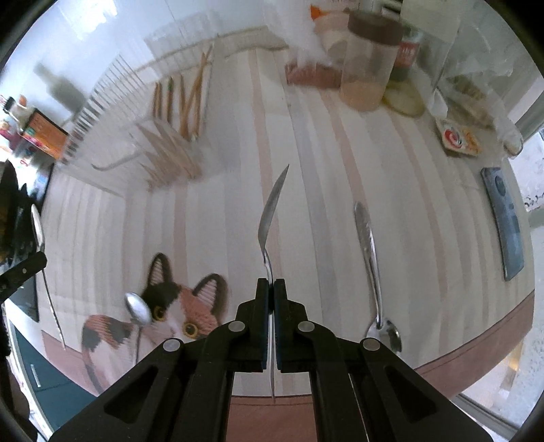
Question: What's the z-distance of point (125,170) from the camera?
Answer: around 24.3cm

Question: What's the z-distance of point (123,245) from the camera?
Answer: around 21.4cm

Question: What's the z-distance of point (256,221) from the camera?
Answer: around 19.7cm

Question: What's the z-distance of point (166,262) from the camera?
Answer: around 20.0cm

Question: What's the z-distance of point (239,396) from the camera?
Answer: around 15.8cm

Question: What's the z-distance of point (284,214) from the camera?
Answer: around 19.5cm

